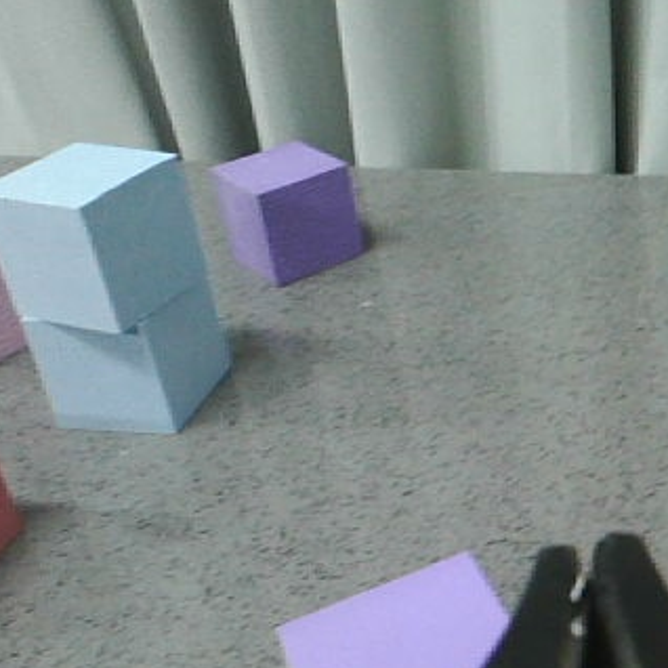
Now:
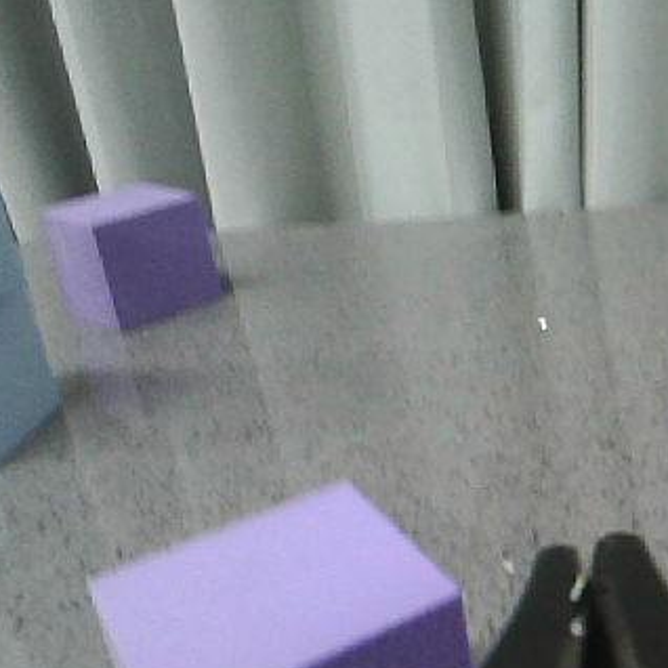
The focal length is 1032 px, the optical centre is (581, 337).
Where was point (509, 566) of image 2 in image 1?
hidden
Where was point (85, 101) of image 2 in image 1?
[245, 39]
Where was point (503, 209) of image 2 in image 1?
[619, 165]
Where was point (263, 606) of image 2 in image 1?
out of view
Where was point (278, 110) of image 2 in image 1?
[417, 57]
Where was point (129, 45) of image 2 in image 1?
out of view
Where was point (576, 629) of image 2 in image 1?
on the gripper
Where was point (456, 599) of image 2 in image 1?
out of view
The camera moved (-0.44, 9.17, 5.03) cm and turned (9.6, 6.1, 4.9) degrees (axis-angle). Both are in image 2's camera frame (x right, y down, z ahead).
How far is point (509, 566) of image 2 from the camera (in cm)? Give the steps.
Match in image 1: hidden, so can't triangulate
Estimated depth ≈ 32.2 cm
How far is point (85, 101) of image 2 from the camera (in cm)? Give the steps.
Match in image 1: (245, 39)
Lens distortion: small
Corrected for the turn = (245, 39) rotated by (-9.6, -6.1, -4.9) degrees = (114, 245)
Shift in y = 245 − 101 = 144 px
Pixels from centre = 245 − 337 = -92 px
Depth = (focal length × move down − pixels from centre × move ahead) ÷ shift = (1032 × 9.17 − (-92) × 5.03) ÷ 144 = (9463.44 − (-462.76)) ÷ 144 = 9926.2 ÷ 144 = 68.9 cm
